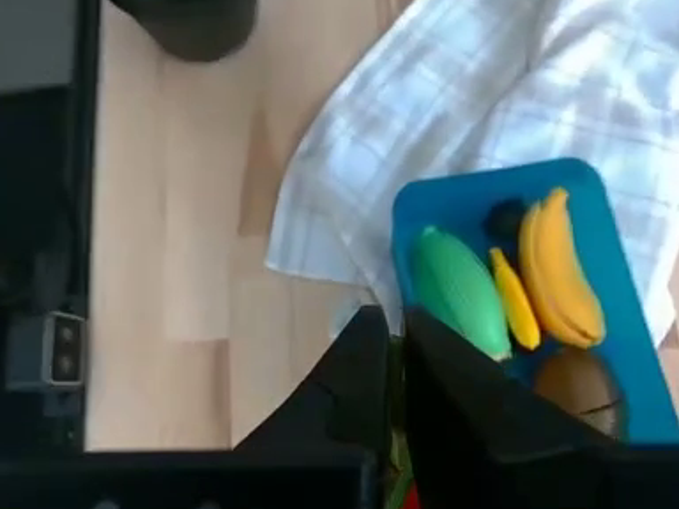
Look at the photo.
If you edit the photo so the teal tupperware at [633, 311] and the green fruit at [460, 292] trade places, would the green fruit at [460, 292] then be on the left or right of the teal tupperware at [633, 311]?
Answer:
Right
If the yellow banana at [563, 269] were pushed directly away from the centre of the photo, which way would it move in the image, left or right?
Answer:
Right
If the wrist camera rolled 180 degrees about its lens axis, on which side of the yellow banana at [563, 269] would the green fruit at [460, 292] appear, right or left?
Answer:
Right
